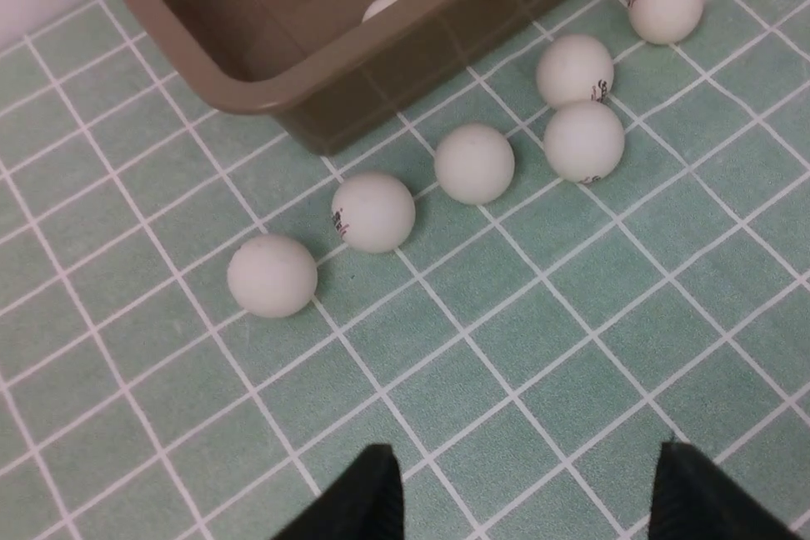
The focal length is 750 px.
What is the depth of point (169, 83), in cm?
43.3
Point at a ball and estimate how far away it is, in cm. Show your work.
Pixel: (574, 69)
Endpoints: (536, 76), (613, 63)
Size in pixels = √((613 − 536)² + (76 − 63)²) = 78 px
Physical size ≈ 4.0 cm
Distance = focal length × physical size / size in pixels = 750 × 4.0 / 78 = 38.5 cm
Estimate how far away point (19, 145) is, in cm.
42.3
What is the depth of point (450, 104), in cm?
41.5
